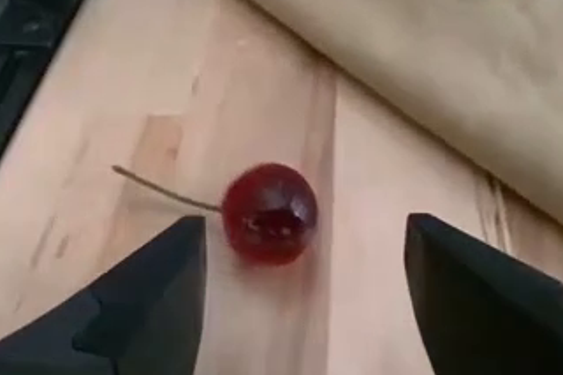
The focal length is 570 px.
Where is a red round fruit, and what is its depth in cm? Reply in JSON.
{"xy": [270, 206], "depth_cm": 12.8}
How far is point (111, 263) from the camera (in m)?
0.14
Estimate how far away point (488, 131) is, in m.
0.15
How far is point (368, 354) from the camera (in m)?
0.12
